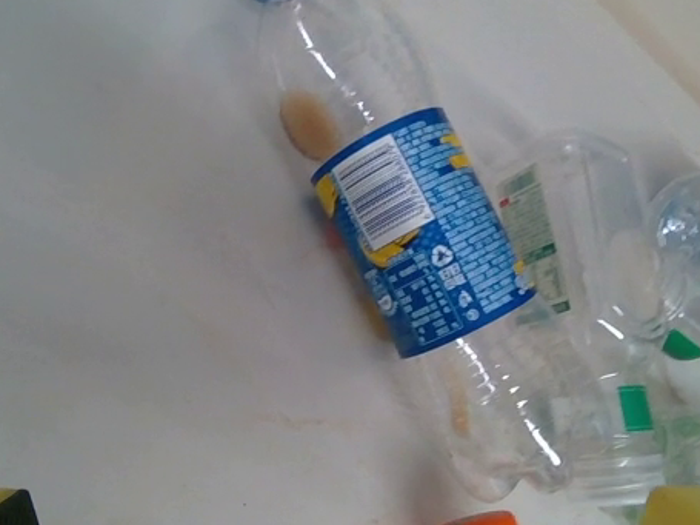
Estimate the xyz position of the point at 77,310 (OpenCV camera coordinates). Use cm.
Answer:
(-8.5, 1.5, 18.3)

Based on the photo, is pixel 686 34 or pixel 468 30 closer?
pixel 468 30

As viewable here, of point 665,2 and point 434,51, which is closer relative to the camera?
point 434,51

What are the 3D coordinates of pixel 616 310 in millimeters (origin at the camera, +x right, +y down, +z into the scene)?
(110, 20, 253)

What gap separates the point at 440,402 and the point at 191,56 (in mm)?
164

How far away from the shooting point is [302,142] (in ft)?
0.82

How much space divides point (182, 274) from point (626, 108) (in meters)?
0.36

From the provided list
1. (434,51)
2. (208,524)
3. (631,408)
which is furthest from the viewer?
(434,51)

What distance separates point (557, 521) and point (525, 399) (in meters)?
0.10

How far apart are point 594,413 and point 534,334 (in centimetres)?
6.4

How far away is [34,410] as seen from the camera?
0.17 m

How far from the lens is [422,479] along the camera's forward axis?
0.765 ft

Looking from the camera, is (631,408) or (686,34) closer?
(631,408)

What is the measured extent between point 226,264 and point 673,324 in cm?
22.9

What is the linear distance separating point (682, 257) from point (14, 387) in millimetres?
326

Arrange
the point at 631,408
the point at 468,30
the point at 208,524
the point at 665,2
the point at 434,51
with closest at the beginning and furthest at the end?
the point at 208,524
the point at 631,408
the point at 434,51
the point at 468,30
the point at 665,2

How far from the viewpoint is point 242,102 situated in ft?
0.81

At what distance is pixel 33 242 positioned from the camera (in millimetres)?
183

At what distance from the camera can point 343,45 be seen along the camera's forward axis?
0.741 ft

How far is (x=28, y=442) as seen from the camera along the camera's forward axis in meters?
0.16

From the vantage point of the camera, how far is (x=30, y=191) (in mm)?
188

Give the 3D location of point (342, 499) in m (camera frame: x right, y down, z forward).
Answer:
(-0.003, 0.084, 0.211)

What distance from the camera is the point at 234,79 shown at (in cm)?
24.9
